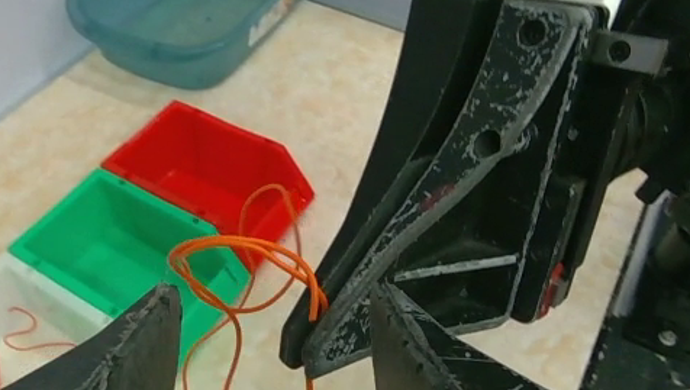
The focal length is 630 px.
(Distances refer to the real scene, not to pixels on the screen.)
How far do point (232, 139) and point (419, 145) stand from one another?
1.560 ft

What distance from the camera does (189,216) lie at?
557 millimetres

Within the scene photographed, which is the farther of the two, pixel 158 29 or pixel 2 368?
pixel 158 29

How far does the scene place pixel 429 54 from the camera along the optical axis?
19.7cm

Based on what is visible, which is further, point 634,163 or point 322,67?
point 322,67

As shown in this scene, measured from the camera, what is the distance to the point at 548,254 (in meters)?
0.20

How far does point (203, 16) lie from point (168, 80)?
0.17 meters

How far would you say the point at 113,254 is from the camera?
61.5cm

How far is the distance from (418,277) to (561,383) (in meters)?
0.44

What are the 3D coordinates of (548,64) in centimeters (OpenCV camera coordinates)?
(5.4, -3.5, 17.7)

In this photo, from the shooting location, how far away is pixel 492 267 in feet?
0.67

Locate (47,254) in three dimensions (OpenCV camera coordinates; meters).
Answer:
(-0.278, 0.055, 0.554)

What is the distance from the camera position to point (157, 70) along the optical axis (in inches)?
30.11

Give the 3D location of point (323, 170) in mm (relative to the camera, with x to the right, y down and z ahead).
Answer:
(-27, -28, 720)

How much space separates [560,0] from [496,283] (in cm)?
8.8

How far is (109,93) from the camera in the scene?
0.78 metres

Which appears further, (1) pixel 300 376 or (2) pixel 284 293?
(2) pixel 284 293

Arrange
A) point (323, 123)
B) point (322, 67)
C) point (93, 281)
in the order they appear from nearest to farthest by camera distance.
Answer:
point (93, 281) < point (323, 123) < point (322, 67)

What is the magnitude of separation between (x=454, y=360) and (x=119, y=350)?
0.05m

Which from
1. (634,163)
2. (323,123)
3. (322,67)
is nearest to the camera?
(634,163)

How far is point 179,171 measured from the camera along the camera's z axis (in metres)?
0.70

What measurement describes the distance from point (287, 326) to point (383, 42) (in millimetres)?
756

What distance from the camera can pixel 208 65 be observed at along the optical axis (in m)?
0.76
